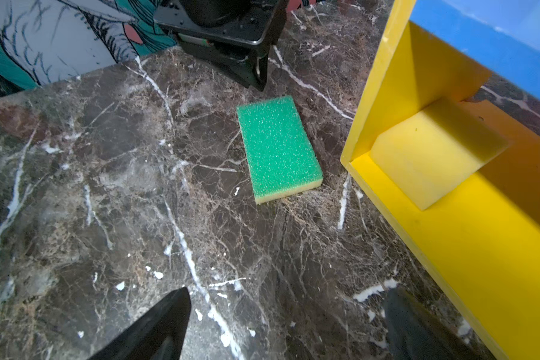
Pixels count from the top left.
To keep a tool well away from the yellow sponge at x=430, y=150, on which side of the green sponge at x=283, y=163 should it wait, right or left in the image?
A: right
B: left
B
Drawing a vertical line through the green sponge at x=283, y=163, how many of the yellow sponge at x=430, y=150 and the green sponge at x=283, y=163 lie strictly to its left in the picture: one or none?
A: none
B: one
A
